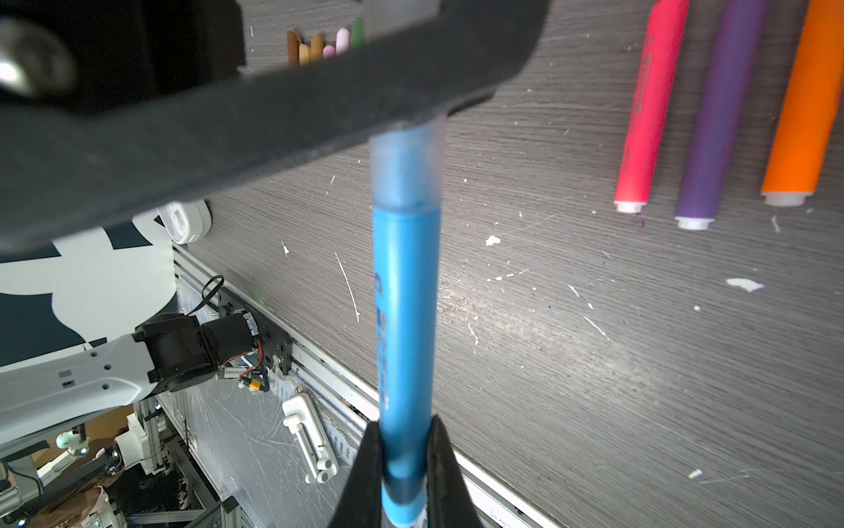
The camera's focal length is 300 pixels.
left-right and up-down from the gripper's centerline to the blue pen at pixel [407, 320] (metres; count right and down as positive): (0.002, -0.048)
